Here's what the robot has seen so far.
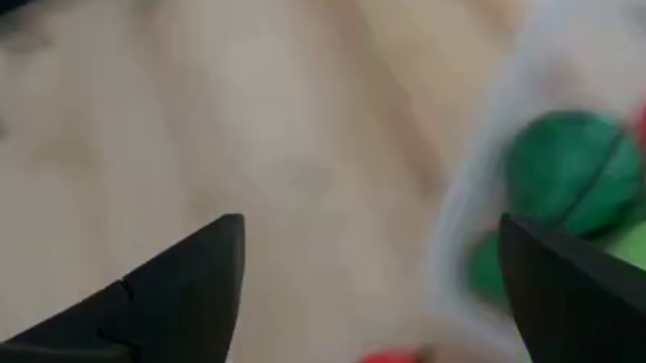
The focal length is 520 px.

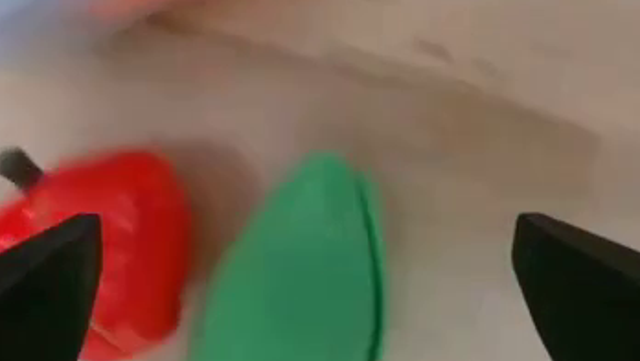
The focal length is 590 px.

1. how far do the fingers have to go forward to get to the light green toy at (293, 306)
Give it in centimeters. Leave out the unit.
1.7
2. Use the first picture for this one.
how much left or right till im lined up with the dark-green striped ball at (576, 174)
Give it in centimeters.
8.6 to the right
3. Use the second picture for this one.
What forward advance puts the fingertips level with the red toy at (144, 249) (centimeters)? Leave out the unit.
3.1
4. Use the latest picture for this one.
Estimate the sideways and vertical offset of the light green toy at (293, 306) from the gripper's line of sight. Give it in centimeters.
0.3 to the left, 2.9 down
